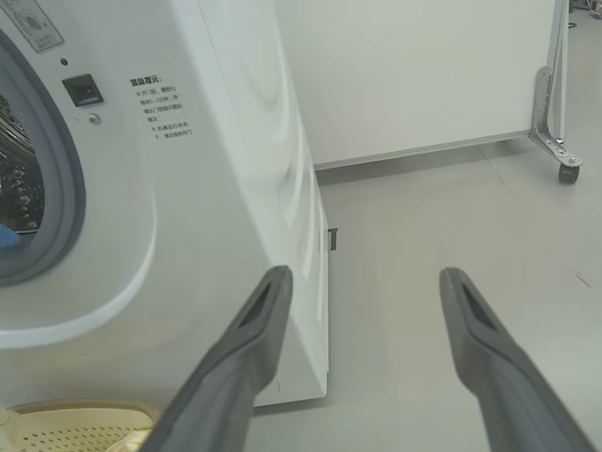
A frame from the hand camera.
(1) What distance separates the castor located at 566,172 from point 80,245? Answer in millimeters. Digits only.
Solution: 988
(2) Which is nearer to us in this shot, the castor located at 566,172 or point 436,329?
Solution: point 436,329
(3) What depth does the camera see point 80,245 at? Answer in millimeters. Digits only.
Solution: 402
(4) What's the depth of point 274,420 in this frame? Answer in millimeters. Digits only.
Solution: 556
(5) Depth to point 133,425, please. Answer in millimeters. Digits only.
Solution: 480
(6) What distance is point 420,369 from the camera at? Answer in millimeters. Digits only.
Solution: 563
(7) Between point 420,369 and point 100,65, how far is it? Answer in millimeters. Digits only.
Solution: 544
(8) Tell me how far into the scene point 100,65 sits, measured from the camera. Answer in millimeters. Digits only.
Solution: 293
